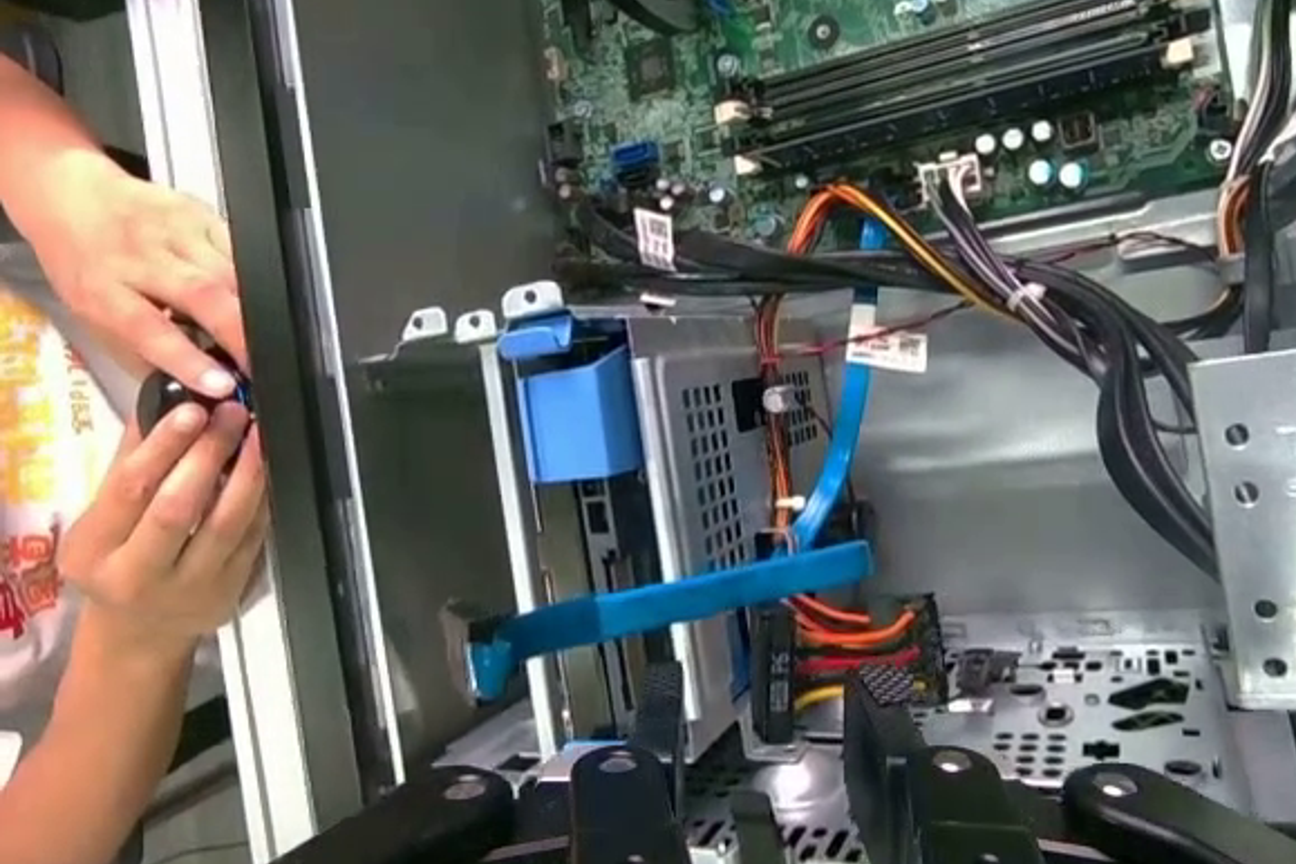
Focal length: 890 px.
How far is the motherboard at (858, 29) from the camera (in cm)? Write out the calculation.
Physical span ≈ 25.0 cm
Edge pixels: (545, 29), (1216, 29)
Span in pixels = 1216 - 545 = 671 px
Depth = focal length × physical span / span in pixels = 890 × 25.0 / 671 = 33.2 cm
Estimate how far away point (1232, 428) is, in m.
0.151
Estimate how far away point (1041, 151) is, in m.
0.292
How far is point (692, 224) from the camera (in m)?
0.348
